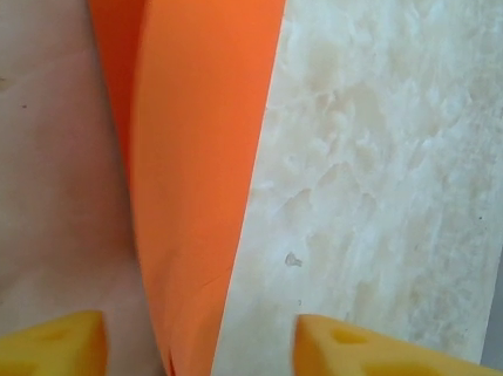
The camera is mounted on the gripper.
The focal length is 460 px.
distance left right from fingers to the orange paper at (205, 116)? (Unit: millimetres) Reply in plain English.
1 mm right to line up with the orange paper at (205, 116).
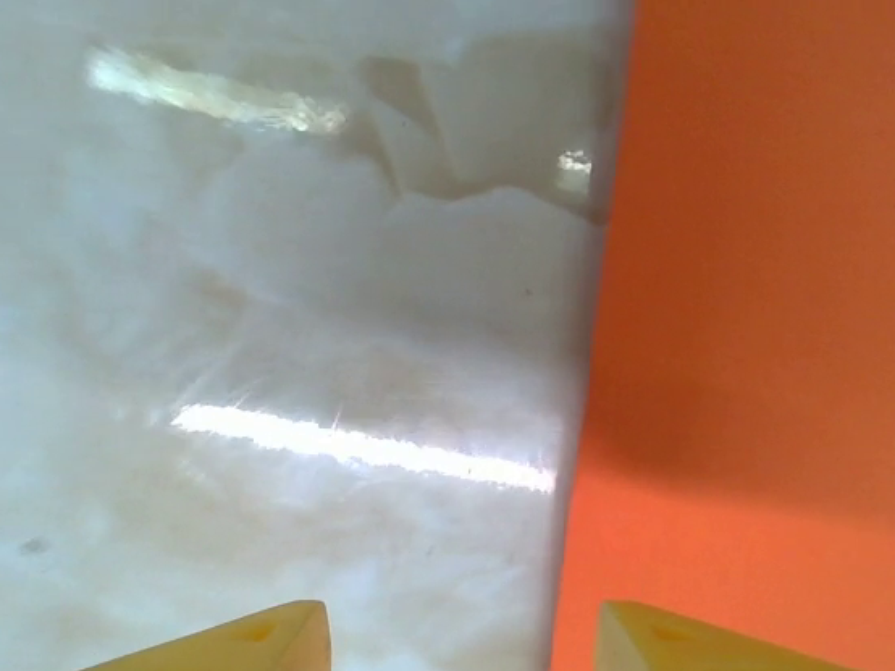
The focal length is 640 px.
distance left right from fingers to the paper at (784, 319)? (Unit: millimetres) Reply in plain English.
58 mm right to line up with the paper at (784, 319).
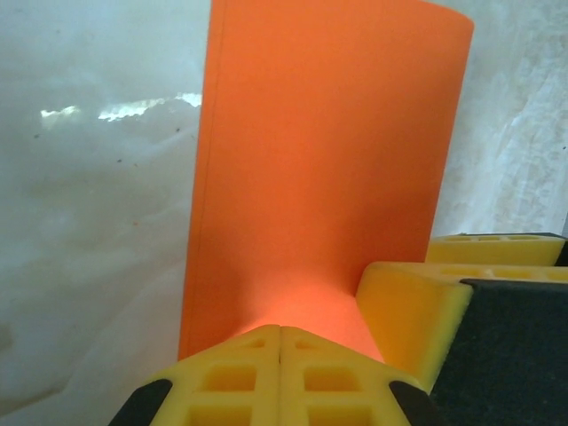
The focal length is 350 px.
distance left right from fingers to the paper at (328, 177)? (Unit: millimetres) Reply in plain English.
15 mm right to line up with the paper at (328, 177).
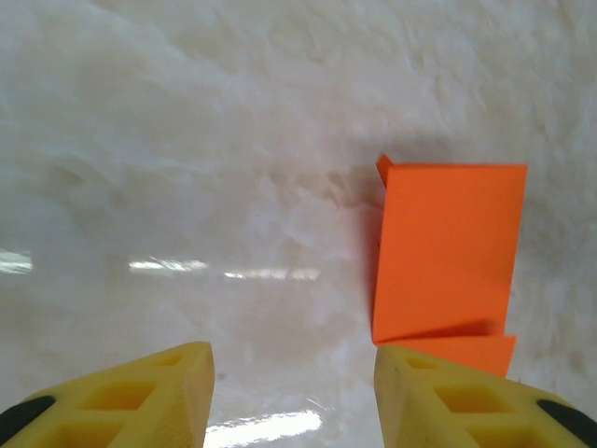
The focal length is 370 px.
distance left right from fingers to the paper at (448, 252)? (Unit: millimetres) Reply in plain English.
87 mm right to line up with the paper at (448, 252).
